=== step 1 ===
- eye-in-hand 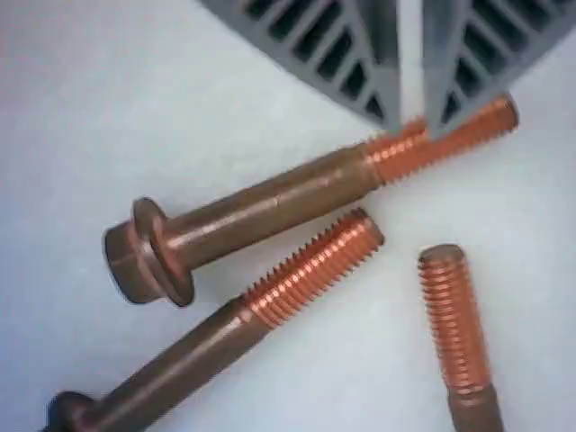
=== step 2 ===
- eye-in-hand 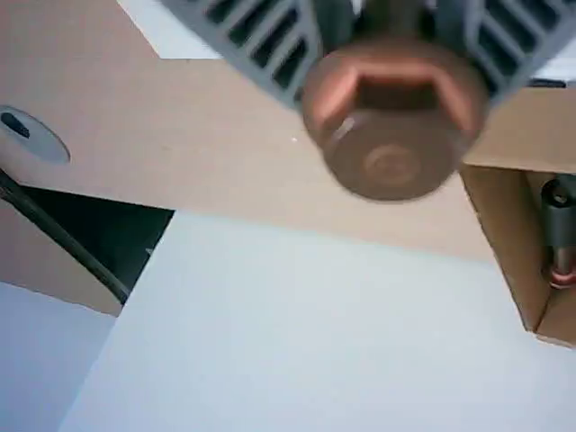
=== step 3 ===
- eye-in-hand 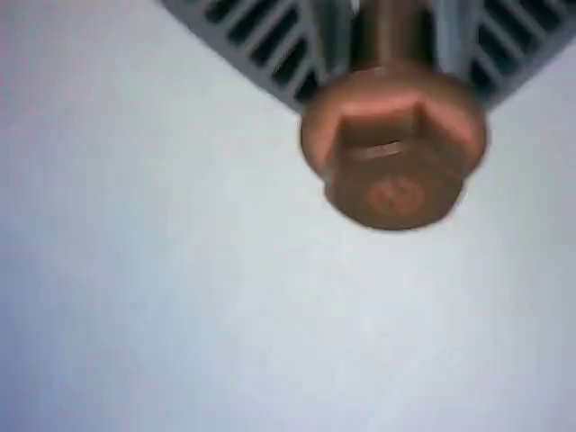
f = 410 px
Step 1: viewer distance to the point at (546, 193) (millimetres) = 171
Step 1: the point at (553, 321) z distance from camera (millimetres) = 156
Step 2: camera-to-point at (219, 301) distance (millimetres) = 417
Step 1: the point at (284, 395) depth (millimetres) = 155
